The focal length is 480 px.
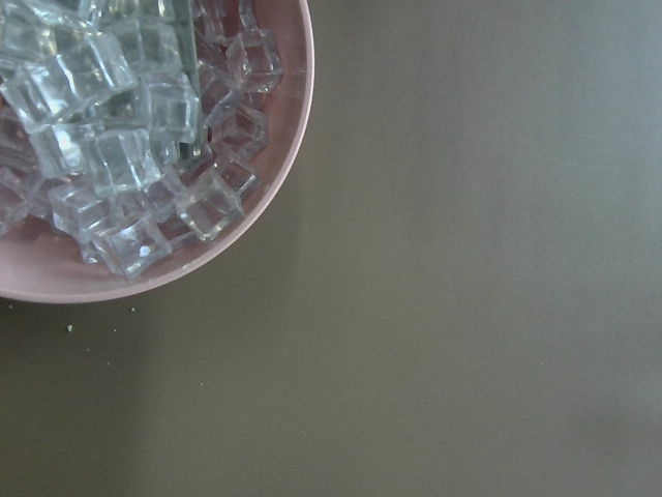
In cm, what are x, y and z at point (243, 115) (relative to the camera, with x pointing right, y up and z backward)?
(-4.7, 7.0, -25.4)

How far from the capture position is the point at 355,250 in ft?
1.026

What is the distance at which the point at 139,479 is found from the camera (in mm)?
298

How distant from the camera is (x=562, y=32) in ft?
1.075

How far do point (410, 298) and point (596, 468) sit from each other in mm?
189

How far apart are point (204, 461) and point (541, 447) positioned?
232mm

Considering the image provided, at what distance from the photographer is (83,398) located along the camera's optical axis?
291 mm

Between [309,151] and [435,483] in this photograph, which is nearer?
[309,151]

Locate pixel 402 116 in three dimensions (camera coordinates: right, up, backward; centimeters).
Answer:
(4.6, 8.6, -31.4)

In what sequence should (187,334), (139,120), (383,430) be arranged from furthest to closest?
1. (383,430)
2. (187,334)
3. (139,120)

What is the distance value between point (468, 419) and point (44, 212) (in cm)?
28.7

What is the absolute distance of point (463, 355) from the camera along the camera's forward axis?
32.6cm

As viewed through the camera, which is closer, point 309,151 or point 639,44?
point 309,151

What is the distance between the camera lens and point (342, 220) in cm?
31.1

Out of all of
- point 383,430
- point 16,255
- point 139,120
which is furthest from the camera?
point 383,430

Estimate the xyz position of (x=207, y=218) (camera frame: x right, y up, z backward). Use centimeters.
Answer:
(-5.9, 1.3, -22.5)

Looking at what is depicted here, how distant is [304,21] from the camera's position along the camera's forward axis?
20.5 cm

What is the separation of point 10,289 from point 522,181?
0.984ft

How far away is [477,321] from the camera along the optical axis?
1.072ft

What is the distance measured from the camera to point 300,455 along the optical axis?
31.2 centimetres

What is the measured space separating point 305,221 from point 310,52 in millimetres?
122

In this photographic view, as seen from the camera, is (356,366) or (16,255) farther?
(356,366)

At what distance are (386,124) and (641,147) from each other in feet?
0.615
